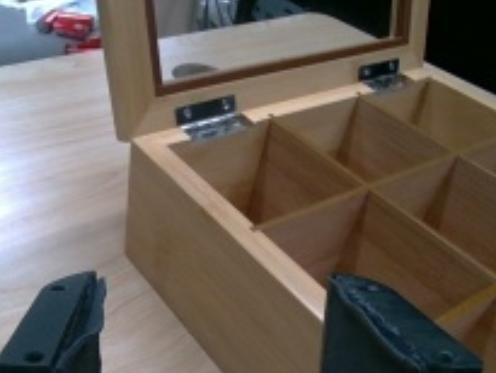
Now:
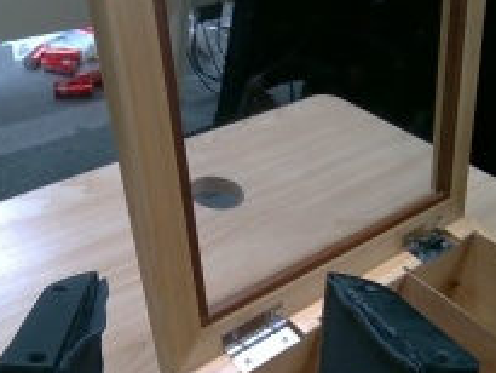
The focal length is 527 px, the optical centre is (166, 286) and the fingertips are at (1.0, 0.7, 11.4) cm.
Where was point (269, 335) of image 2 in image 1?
[222, 123]
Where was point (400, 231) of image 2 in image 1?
[356, 62]
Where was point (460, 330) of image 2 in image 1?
[404, 141]
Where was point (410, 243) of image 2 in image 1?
[366, 78]
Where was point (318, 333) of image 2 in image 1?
[269, 130]
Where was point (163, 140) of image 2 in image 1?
out of view
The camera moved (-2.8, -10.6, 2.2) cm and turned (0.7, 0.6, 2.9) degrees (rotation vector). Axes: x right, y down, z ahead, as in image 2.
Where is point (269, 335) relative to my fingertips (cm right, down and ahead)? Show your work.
Match in image 1: (222, 123)
Lens distortion: small
Without the rotation = (222, 123) rotated by (-0.7, -0.6, -2.9) degrees = (208, 128)
Shift in y = 128 − 335 = -207 px
Pixels from centre = 128 − 286 = -158 px
Depth = (focal length × move down − pixels from centre × move ahead) ÷ shift = (527 × (-10.6) − (-158) × 2.2) ÷ (-207) = (-5586.2 − (-347.6)) ÷ (-207) = -5238.6 ÷ (-207) = 25.3 cm
Right of the camera = (x − centre x) × depth ÷ focal length = (269 − 166) × 25.3 ÷ 527 = 4.9 cm
Down from the camera = (y − centre y) × depth ÷ focal length = (335 − 286) × 25.3 ÷ 527 = 2.4 cm
From the fingertips = (right, down, depth) − fingertips = (4.9, 2.4, 25.3) − (1.0, 0.7, 11.4) = (3.9, 1.7, 13.9) cm
Between the fingers? no
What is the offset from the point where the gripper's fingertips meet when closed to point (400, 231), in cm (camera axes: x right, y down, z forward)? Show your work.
Match in image 1: (356, 62)
Lens distortion: small
Without the rotation = (356, 62) rotated by (-0.7, -0.6, -2.9) degrees = (338, 61)
Shift in y = 61 − 231 = -170 px
Pixels from centre = 61 − 286 = -225 px
Depth = (focal length × move down − pixels from centre × move ahead) ÷ shift = (527 × (-10.6) − (-225) × 2.2) ÷ (-170) = (-5586.2 − (-495)) ÷ (-170) = -5091.2 ÷ (-170) = 29.9 cm
Right of the camera = (x − centre x) × depth ÷ focal length = (400 − 166) × 29.9 ÷ 527 = 13.3 cm
Down from the camera = (y − centre y) × depth ÷ focal length = (231 − 286) × 29.9 ÷ 527 = -3.1 cm
From the fingertips = (right, down, depth) − fingertips = (13.3, -3.1, 29.9) − (1.0, 0.7, 11.4) = (12.3, -3.8, 18.5) cm
Between the fingers? no
